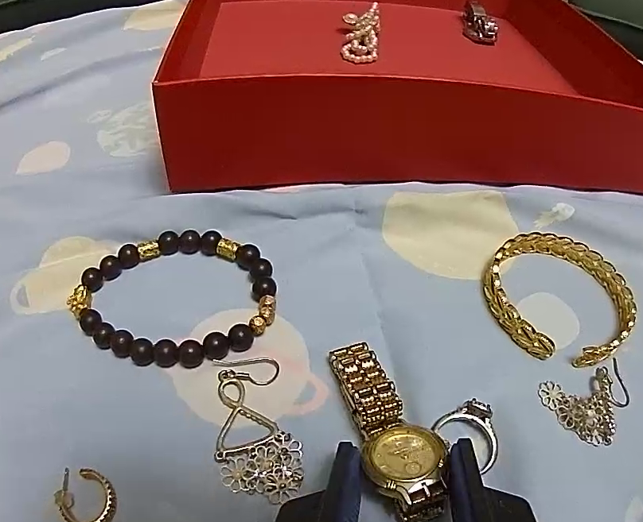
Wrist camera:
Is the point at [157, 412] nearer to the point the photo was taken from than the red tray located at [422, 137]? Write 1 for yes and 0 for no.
1

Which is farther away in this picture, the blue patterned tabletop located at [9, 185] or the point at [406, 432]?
blue patterned tabletop located at [9, 185]

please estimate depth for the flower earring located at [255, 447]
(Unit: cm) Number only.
12.7

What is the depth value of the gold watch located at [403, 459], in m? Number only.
0.116

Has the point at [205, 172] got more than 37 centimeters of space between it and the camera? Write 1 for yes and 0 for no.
0

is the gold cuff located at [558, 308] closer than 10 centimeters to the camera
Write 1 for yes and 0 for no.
0

